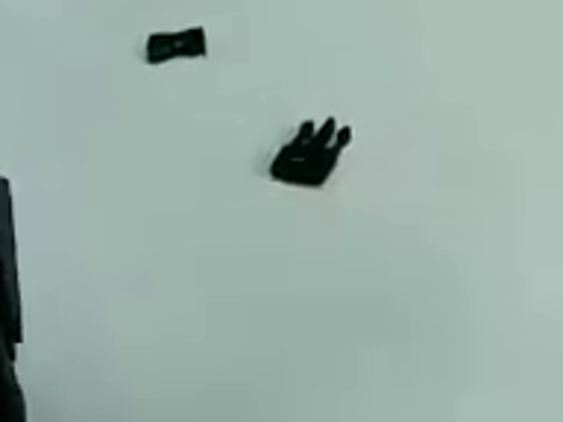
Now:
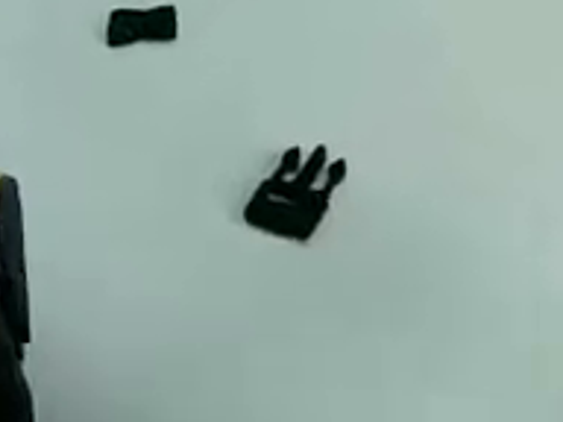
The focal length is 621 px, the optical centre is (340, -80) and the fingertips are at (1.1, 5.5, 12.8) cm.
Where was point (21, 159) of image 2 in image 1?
[39, 177]
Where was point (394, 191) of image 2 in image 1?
[403, 201]
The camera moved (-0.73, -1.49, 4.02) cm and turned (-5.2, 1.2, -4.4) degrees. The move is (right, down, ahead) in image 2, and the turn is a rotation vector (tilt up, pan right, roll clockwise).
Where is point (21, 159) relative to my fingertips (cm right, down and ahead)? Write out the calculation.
Match in image 1: (39, 177)
Lens distortion: too large to triangulate
Estimated depth ≈ 17.5 cm
Right of the camera ≈ -10.5 cm
Down from the camera ≈ 7.9 cm
Offset = (right, down, depth) - fingertips = (-10.5, 7.9, 17.5) - (1.1, 5.5, 12.8) = (-11.6, 2.4, 4.7) cm
Would the fingertips close on that exact spot? no
